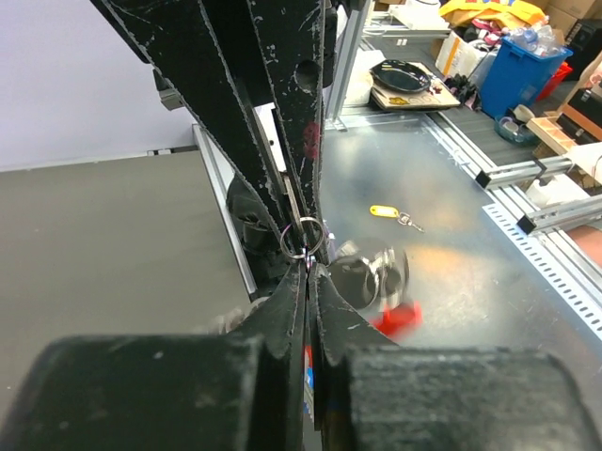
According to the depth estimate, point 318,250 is 14.5cm from the camera.
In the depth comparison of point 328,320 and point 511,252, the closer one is point 328,320.
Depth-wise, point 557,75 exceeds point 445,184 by 185.9cm.
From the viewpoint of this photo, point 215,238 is 55.2cm away.
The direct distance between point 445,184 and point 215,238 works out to 45.3cm.
